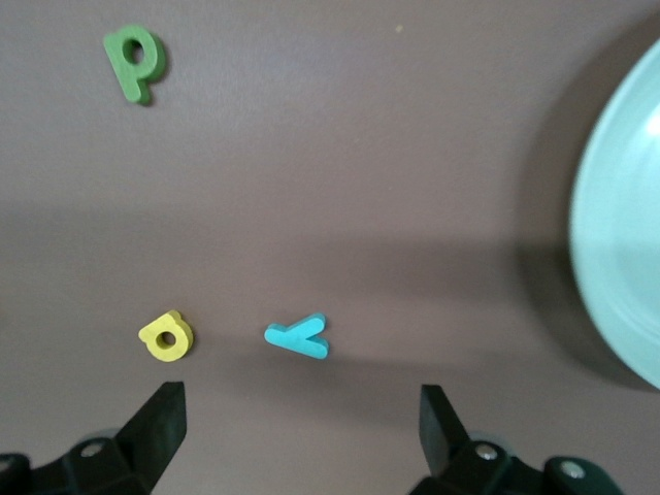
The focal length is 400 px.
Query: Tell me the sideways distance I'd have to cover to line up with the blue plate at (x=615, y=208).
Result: Right: 14.6 cm.
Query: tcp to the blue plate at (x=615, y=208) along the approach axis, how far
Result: 3.3 cm.
